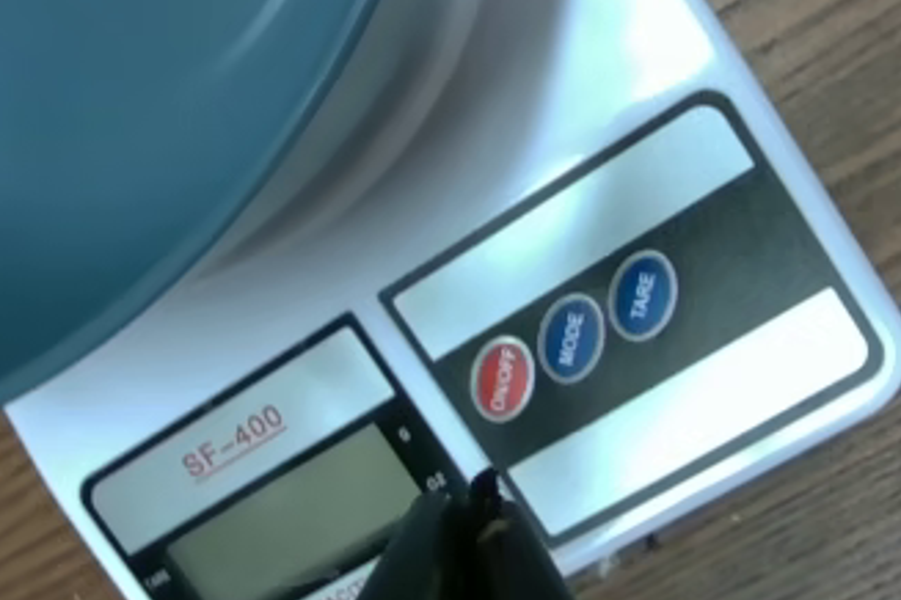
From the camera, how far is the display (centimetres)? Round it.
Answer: 17
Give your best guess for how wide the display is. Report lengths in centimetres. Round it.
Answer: 2
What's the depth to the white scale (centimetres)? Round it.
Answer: 15
